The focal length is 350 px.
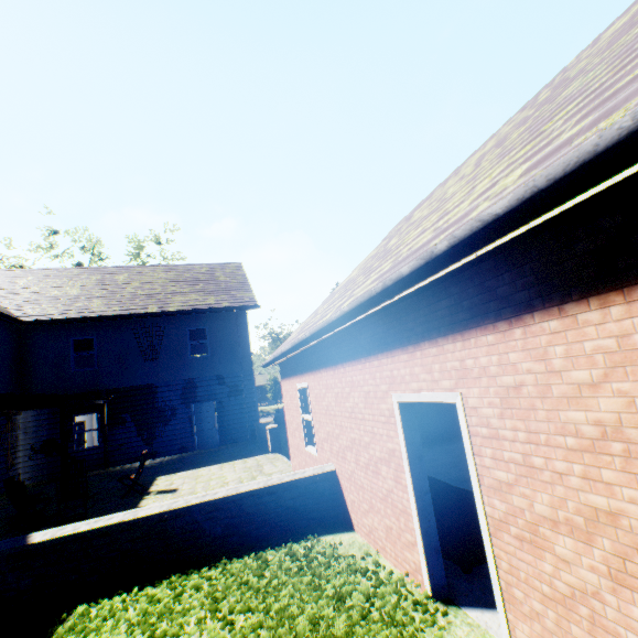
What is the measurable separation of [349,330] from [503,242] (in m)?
3.16

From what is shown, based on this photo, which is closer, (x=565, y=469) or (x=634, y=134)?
(x=634, y=134)

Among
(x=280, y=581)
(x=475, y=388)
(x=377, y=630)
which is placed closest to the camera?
(x=475, y=388)

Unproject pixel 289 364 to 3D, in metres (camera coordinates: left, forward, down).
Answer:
(0.78, 9.50, 1.22)

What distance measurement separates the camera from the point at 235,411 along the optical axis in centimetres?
1811

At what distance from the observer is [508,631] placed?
2.69 meters

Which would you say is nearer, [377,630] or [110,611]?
[377,630]

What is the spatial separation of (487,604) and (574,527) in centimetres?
225

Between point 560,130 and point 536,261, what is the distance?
953 millimetres

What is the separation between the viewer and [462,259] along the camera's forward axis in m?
2.48

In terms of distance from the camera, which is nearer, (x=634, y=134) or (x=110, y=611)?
(x=634, y=134)

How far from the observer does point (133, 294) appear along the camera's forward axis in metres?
19.3

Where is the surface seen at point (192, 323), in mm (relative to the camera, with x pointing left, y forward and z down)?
(6488, 18412, 232)

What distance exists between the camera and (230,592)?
14.4 ft

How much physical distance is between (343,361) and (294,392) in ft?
12.6

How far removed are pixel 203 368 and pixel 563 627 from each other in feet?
57.6

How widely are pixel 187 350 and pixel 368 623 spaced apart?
644 inches

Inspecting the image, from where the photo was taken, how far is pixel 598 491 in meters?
1.96

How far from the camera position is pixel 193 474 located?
11.8 m

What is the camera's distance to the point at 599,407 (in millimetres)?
1917

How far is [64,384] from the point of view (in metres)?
16.3

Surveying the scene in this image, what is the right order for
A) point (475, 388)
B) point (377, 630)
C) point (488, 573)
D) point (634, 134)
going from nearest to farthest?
point (634, 134)
point (475, 388)
point (377, 630)
point (488, 573)

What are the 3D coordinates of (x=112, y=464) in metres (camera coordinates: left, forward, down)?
(9.26, 16.19, 6.57)
